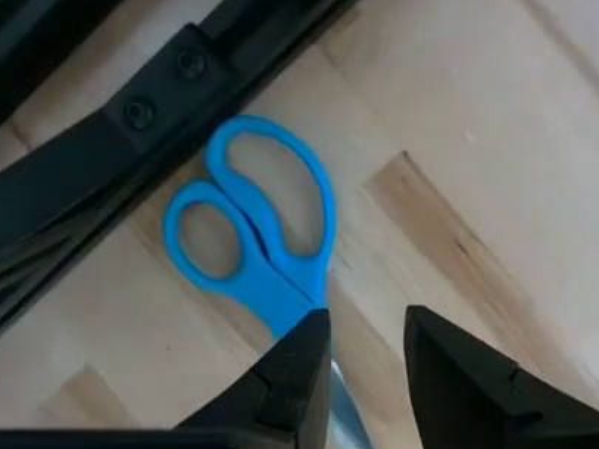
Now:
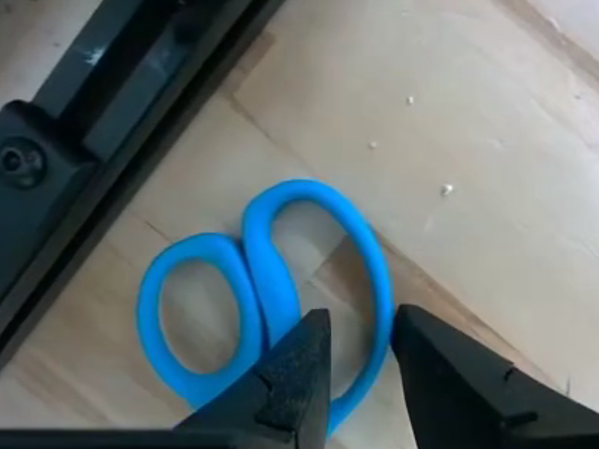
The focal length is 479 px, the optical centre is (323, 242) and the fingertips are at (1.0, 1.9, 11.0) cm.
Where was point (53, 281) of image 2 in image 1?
[175, 160]
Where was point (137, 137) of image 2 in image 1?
[262, 62]
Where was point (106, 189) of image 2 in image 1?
[233, 94]
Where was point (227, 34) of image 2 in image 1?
[332, 4]
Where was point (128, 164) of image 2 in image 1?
[251, 81]
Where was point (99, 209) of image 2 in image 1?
[220, 110]
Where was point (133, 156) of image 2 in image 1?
[256, 76]
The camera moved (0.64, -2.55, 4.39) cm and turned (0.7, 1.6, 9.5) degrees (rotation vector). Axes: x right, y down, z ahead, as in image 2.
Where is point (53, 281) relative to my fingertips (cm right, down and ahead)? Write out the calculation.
In image 1: (175, 160)
Lens distortion: small
Corrected for the turn = (175, 160) rotated by (-0.7, -1.6, -9.5) degrees = (149, 192)
Parallax in x = 149 - 53 = 96 px
Pixels from centre = 149 - 323 = -174 px
Depth = (focal length * move right - pixels from centre * move ahead) / parallax = (479 * 0.64 - (-174) * 4.39) / 96 = (306.56 - (-763.86)) / 96 = 1070.42 / 96 = 11.2 cm
Right of the camera = (x - centre x) * depth / focal length = (53 - 323) * 11.2 / 479 = -6.3 cm
Down from the camera = (y - centre y) * depth / focal length = (281 - 242) * 11.2 / 479 = 0.9 cm
From the fingertips = (right, down, depth) - fingertips = (-6.3, 0.9, 11.2) - (1.0, 1.9, 11.0) = (-7.3, -1.0, 0.2) cm
Between the fingers? no
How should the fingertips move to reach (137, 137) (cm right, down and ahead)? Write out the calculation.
In image 1: (262, 62)
Lens distortion: small
Corrected for the turn = (262, 62) rotated by (-0.7, -1.6, -9.5) degrees = (220, 81)
Parallax in x = 220 - 137 = 83 px
Pixels from centre = 220 - 323 = -103 px
Depth = (focal length * move right - pixels from centre * move ahead) / parallax = (479 * 0.64 - (-103) * 4.39) / 83 = (306.56 - (-452.17)) / 83 = 758.73 / 83 = 9.1 cm
Right of the camera = (x - centre x) * depth / focal length = (137 - 323) * 9.1 / 479 = -3.5 cm
Down from the camera = (y - centre y) * depth / focal length = (137 - 242) * 9.1 / 479 = -2.0 cm
From the fingertips = (right, down, depth) - fingertips = (-3.5, -2.0, 9.1) - (1.0, 1.9, 11.0) = (-4.5, -3.9, -1.9) cm
Between the fingers? no
